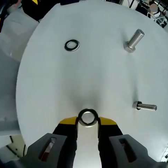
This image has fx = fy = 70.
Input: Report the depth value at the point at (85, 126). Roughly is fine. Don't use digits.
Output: one hundred sixteen millimetres
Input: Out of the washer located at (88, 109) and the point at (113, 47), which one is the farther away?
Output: the point at (113, 47)
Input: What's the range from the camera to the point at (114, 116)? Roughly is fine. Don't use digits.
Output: one hundred twenty-seven millimetres
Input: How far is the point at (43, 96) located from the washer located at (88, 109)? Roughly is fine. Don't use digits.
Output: ninety-five millimetres
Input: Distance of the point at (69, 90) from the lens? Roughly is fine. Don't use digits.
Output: one hundred thirty-eight millimetres
